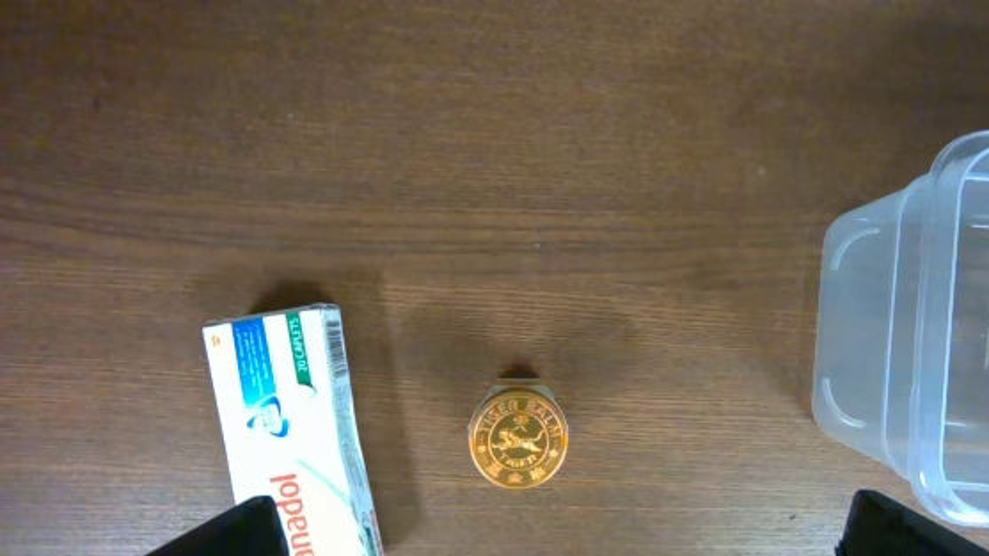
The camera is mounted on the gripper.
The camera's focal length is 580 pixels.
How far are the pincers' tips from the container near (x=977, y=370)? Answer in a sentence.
It's 29.0 cm.
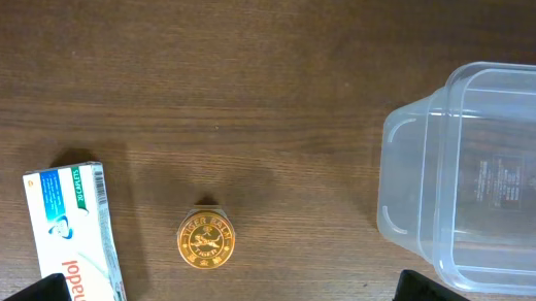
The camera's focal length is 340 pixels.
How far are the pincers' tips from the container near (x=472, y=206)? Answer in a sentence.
It's 29.0 cm.
